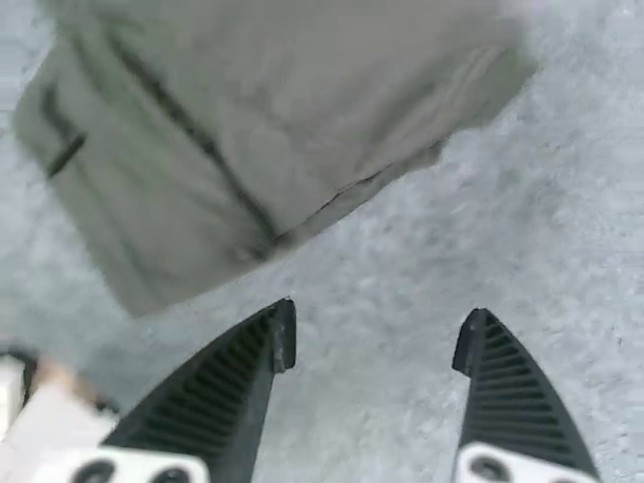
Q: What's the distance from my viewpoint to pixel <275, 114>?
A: approximately 21.5 cm
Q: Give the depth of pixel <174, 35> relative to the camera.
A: approximately 19.9 cm
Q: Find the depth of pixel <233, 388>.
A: approximately 9.8 cm
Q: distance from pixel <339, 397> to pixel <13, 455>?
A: approximately 17.3 cm
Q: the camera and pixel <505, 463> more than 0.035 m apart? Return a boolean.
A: true
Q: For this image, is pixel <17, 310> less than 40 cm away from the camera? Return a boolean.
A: true
